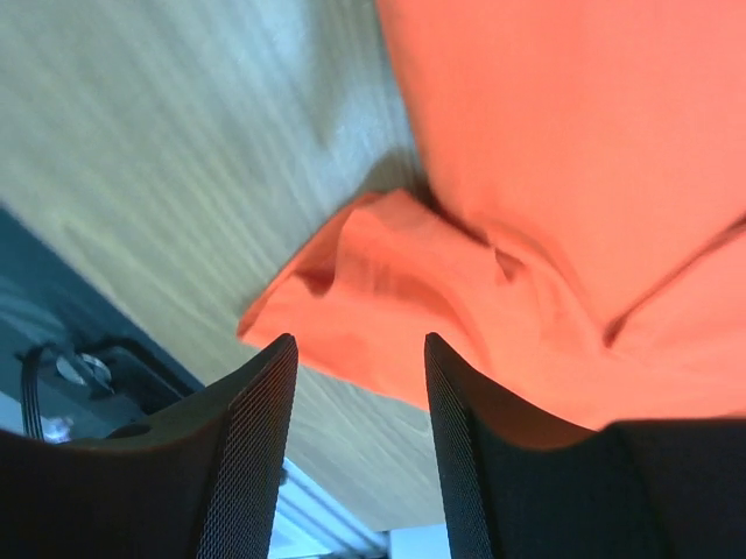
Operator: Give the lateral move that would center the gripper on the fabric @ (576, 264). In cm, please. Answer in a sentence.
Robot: The lateral offset of the fabric @ (576, 264) from the gripper fingertips is 10.1 cm to the right.
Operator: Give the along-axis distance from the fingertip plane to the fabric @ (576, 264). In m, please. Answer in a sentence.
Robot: Measured along the approach axis, the fingertips are short of the fabric @ (576, 264) by 0.065 m.
